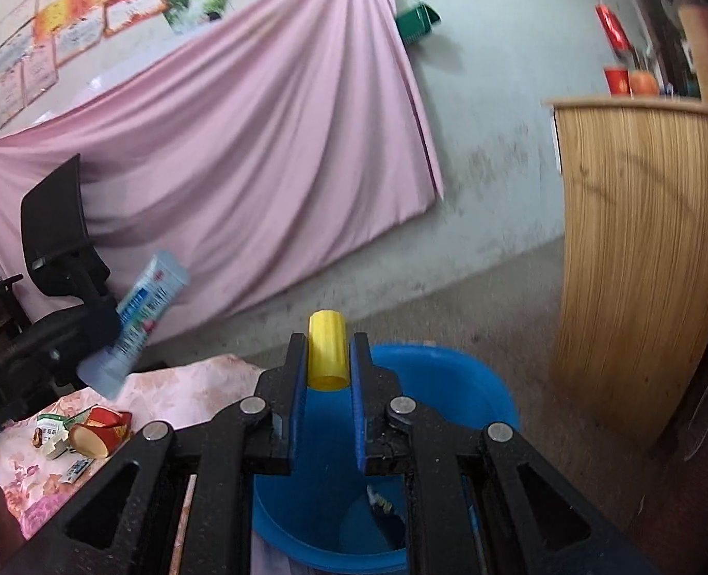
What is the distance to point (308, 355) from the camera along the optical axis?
0.111 m

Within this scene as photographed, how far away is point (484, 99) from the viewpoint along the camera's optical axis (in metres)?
1.101

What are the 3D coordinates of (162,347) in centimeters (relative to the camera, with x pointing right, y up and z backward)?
(-78.4, -26.2, -112.2)

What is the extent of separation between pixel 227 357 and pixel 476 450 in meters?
0.398

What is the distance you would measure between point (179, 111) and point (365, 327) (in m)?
1.049

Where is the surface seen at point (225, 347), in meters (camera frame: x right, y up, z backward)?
(-0.516, -0.252, -1.200)

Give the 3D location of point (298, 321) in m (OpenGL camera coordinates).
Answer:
(-0.218, -0.136, -1.239)

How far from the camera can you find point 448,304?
1.234 meters

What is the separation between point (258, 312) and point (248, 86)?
2.720ft

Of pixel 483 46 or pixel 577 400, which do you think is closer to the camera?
pixel 577 400

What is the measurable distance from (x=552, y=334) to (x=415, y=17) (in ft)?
3.855

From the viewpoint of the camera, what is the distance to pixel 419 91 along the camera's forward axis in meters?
1.029

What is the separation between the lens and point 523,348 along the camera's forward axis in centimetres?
89.8

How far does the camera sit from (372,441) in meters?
0.071

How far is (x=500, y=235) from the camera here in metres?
1.350

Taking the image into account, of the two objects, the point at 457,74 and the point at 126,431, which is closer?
the point at 126,431

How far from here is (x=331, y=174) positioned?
0.998m

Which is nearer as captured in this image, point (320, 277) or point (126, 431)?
point (126, 431)

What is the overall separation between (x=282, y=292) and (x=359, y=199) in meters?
0.449

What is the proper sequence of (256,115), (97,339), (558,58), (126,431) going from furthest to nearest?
(558,58) > (256,115) > (126,431) > (97,339)

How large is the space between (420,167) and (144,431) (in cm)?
113.8

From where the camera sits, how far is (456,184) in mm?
1206

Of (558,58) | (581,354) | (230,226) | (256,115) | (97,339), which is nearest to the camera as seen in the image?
(97,339)
